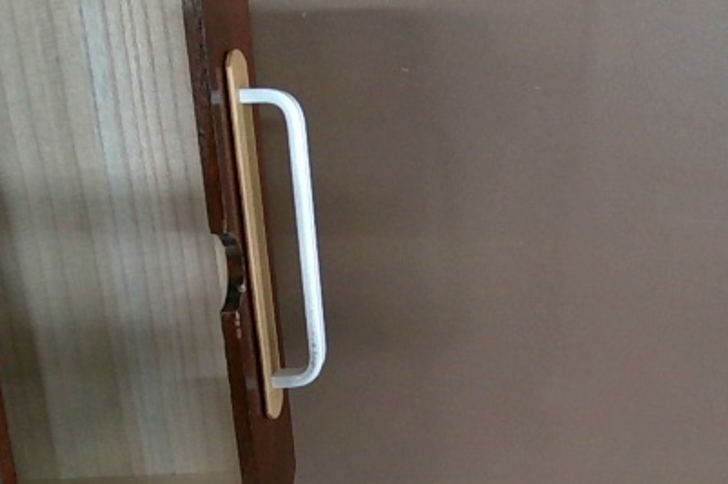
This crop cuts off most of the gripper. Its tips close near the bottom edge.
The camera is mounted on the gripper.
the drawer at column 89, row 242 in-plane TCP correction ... 20.1 centimeters left; 1.6 centimeters up
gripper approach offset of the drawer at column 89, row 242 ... 25.3 centimeters
